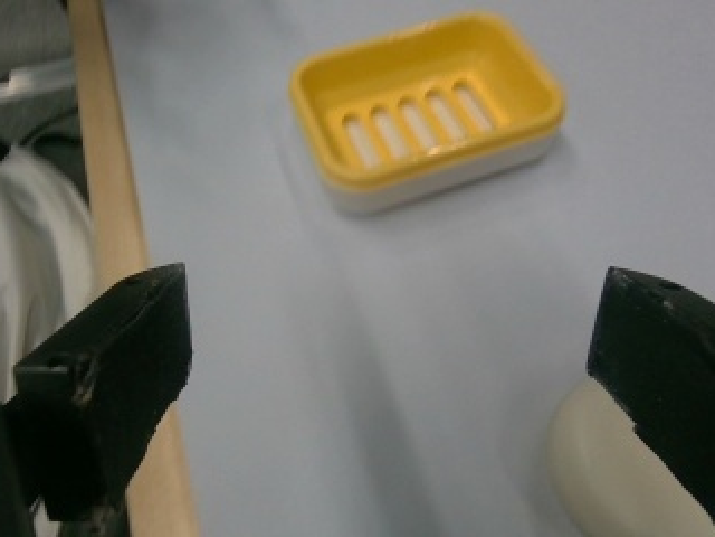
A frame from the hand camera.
<question>How much extra depth does the dish seen at <427, 106> have over the spot at <698, 269>?</question>
<answer>Around 4.2 centimeters.</answer>
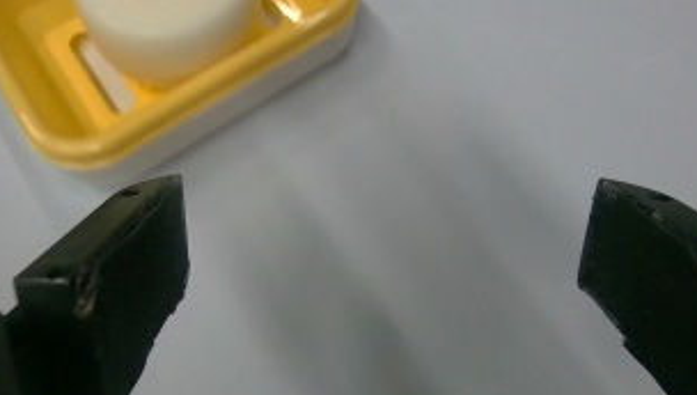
<question>How much extra depth does the spot at <647, 111> have over the spot at <597, 384>?</question>
<answer>Around 3.6 centimeters.</answer>
